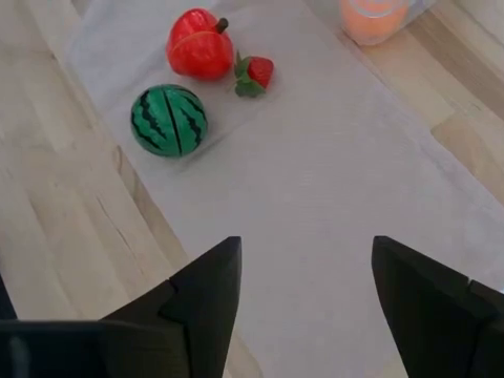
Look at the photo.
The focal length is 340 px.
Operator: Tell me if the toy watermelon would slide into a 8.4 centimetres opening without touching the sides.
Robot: Yes.
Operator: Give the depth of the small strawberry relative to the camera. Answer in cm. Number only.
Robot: 29.6
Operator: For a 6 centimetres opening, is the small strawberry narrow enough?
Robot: Yes.
